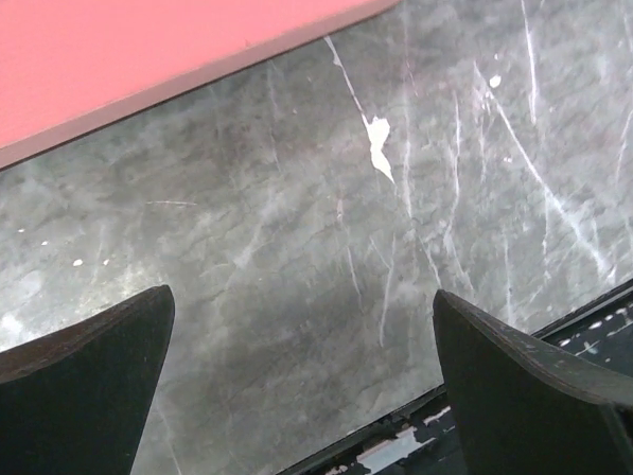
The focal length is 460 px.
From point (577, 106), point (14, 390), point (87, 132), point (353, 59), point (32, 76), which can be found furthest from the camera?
point (577, 106)

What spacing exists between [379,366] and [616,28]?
0.261m

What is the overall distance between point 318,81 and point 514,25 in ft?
0.423

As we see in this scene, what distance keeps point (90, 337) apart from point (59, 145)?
0.443 feet

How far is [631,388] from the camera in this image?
7.4 cm

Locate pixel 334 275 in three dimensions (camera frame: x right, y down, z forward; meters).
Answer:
(0.009, 0.018, 0.218)

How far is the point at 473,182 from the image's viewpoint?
0.800 ft

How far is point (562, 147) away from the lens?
261 mm

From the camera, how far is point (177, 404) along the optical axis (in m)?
0.193

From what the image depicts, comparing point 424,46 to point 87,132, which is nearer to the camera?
point 87,132

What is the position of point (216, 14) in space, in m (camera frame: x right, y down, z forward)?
(-0.042, -0.095, 0.196)

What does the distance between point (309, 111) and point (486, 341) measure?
160 millimetres

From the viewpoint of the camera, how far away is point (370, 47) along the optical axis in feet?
0.800

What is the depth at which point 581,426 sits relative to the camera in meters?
0.064

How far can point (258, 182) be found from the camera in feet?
0.714

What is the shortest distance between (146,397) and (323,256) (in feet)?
0.361

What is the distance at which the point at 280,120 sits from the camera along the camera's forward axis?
0.225m

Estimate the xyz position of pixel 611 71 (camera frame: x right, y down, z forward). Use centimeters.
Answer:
(18.2, -10.2, 28.0)

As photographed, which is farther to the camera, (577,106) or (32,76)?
(577,106)

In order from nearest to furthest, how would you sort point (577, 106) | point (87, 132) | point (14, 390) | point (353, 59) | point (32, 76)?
point (14, 390), point (32, 76), point (87, 132), point (353, 59), point (577, 106)

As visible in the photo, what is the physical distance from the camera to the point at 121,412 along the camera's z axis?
0.112 m

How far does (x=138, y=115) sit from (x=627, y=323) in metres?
0.277

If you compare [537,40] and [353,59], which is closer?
[353,59]
